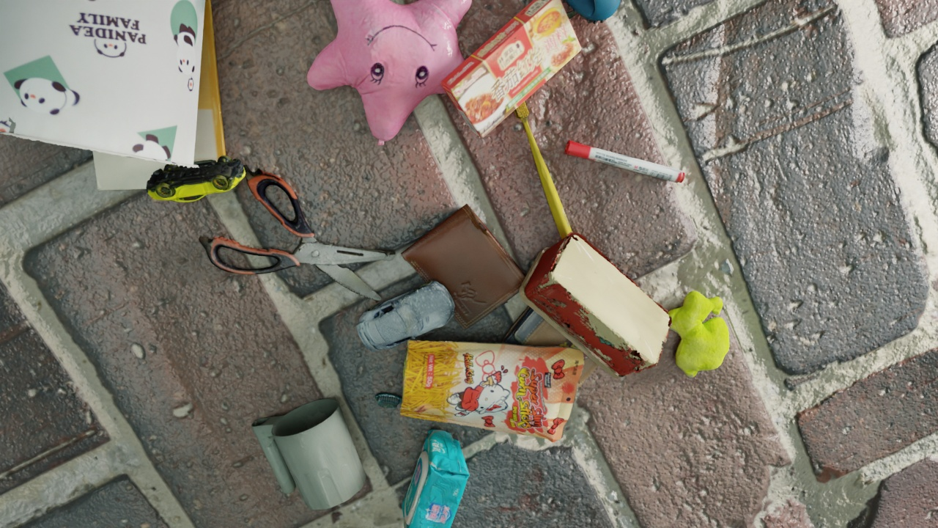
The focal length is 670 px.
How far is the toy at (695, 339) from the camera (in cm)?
83.2
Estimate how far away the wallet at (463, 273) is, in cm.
79.6
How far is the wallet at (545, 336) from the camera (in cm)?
82.3
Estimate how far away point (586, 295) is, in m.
0.733
